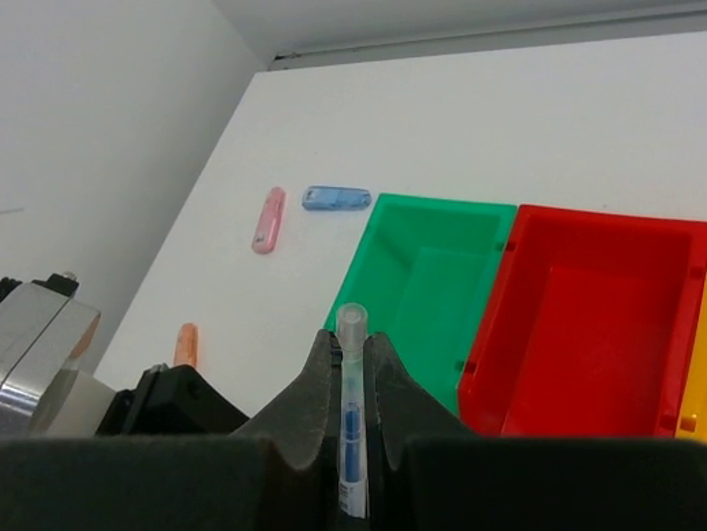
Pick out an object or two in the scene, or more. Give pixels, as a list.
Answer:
- clear pen [352,324]

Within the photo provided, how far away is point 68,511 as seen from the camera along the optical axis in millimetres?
32

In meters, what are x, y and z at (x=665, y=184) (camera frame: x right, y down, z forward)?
(0.245, -0.063, 0.413)

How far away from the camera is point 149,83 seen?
2.504ft

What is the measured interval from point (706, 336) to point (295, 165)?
47.6cm

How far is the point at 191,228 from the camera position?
0.695m

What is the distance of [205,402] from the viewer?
19.9 centimetres

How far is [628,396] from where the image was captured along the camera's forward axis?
0.358 meters

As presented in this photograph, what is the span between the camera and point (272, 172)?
66.5 centimetres

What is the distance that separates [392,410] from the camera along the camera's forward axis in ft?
0.293

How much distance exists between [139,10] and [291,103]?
251 mm

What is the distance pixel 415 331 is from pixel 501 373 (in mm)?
106

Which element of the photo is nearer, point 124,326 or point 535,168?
point 535,168

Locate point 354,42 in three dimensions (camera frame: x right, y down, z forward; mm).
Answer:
(1, -318, 763)

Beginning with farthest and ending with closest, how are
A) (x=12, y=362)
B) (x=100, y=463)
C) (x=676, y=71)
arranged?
(x=676, y=71) > (x=12, y=362) > (x=100, y=463)

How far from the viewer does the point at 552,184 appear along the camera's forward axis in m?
0.464

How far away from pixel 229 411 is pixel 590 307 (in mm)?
294

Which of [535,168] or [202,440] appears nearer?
[202,440]
